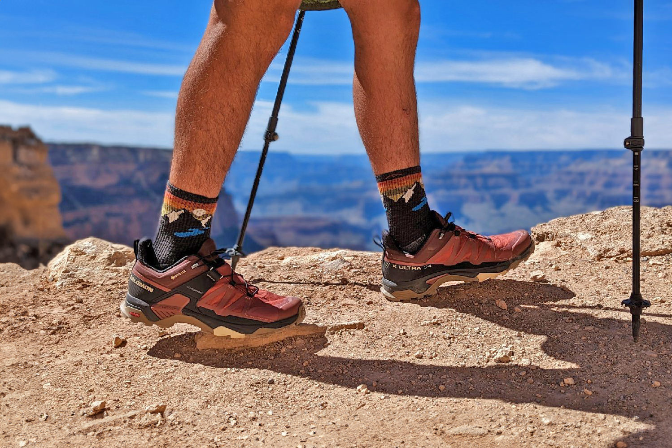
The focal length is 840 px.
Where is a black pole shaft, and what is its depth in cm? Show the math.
Pixel: (269, 135)
Endpoints: (233, 268), (302, 10)
Span in pixels = √((302 - 233)² + (268 - 10)²) = 267 px
Real span ≈ 53.2 cm
Depth = focal length × real span / span in pixels = 840 × 53.2 / 267 = 167.4 cm
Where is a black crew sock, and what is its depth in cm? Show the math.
Pixel: (406, 207)
Endpoints: (397, 170), (416, 251)
Span in pixels = √((416 - 397)² + (251 - 170)²) = 83 px
Real span ≈ 14.4 cm
Depth = focal length × real span / span in pixels = 840 × 14.4 / 83 = 145.7 cm
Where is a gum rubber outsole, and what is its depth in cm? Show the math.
Pixel: (202, 324)
Endpoints: (122, 315), (301, 322)
Span in pixels = √((301 - 122)² + (322 - 315)²) = 179 px
Real span ≈ 28.4 cm
Depth = focal length × real span / span in pixels = 840 × 28.4 / 179 = 133.3 cm
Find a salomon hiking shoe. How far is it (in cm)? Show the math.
Pixel: (204, 296)
Endpoints: (129, 280), (303, 316)
Span in pixels = √((303 - 129)² + (316 - 280)²) = 178 px
Real span ≈ 28.3 cm
Depth = focal length × real span / span in pixels = 840 × 28.3 / 178 = 133.6 cm
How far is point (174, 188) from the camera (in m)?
1.262
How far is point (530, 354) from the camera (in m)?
1.263
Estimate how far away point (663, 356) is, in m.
1.238
